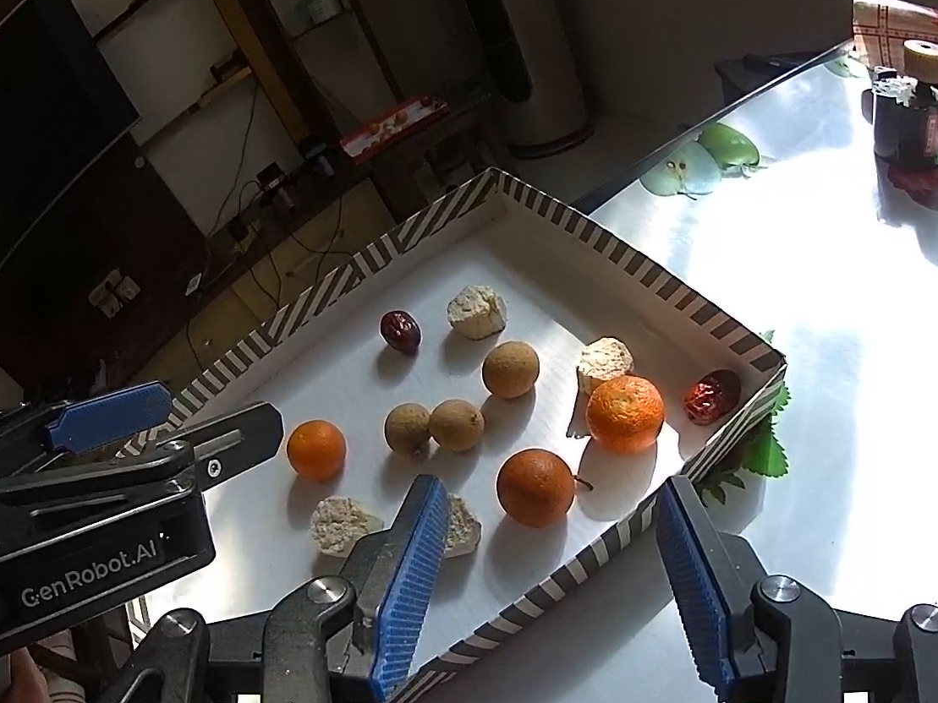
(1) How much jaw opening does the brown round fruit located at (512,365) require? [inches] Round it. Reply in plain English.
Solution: Edge to edge, the brown round fruit located at (512,365) spans 1 inch.
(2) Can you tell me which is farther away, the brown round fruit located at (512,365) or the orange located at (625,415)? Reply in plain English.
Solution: In this photo, of the brown round fruit located at (512,365) and the orange located at (625,415), the more distant one is the brown round fruit.
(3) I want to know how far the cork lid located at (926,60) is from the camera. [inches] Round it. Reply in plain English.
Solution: The depth at the cork lid located at (926,60) is 9 inches.
